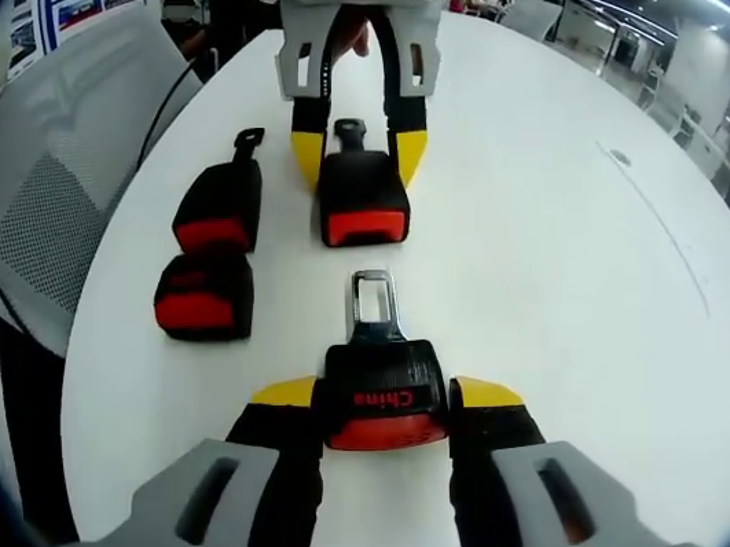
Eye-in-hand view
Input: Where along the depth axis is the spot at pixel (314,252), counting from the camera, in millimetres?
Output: Roughly 173 mm.
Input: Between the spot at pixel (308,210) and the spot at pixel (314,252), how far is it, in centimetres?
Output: Close to 3.7 cm.
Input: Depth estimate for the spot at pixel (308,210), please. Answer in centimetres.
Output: Maybe 19.3 cm.
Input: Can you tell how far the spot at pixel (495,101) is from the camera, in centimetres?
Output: Somewhere near 31.9 cm.
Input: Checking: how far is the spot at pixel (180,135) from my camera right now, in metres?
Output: Maybe 0.260 m.
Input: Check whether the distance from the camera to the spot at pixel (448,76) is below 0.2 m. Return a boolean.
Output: False
